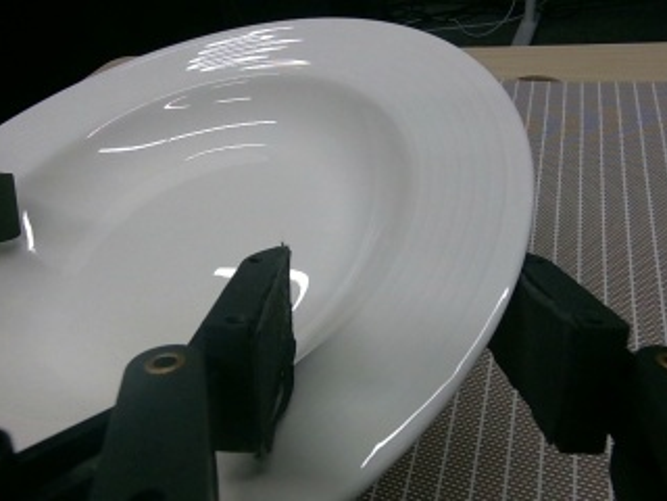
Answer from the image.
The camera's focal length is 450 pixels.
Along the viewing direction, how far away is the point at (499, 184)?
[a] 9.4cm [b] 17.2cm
a
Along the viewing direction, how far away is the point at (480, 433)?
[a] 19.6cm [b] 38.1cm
a
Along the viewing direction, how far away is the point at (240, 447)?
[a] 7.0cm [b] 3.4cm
a
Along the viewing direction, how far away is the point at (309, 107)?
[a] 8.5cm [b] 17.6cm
b
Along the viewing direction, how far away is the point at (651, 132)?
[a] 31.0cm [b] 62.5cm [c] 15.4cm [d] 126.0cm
a
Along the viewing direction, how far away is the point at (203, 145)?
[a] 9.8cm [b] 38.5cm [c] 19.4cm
c
